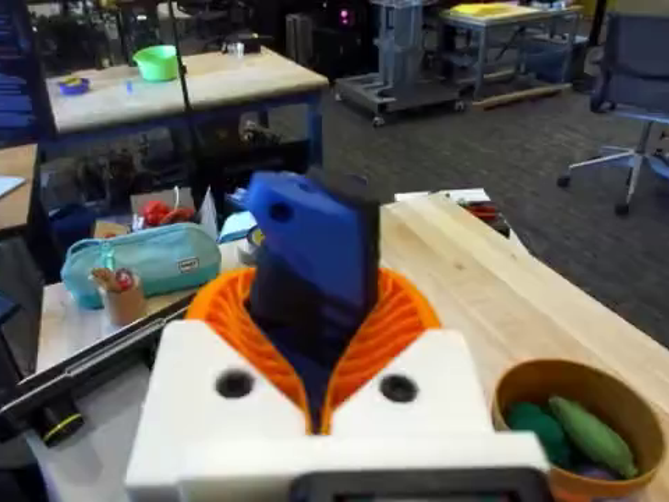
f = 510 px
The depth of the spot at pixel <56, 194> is 2.624 m.
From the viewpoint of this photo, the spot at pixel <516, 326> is 0.715 m away.
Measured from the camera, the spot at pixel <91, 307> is 0.763 m away.
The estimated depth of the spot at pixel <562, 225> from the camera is 2.622 m.
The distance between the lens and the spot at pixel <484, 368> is 0.652 m.
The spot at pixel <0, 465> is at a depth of 0.234 m.
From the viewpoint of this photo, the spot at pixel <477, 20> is 3.973 m away.
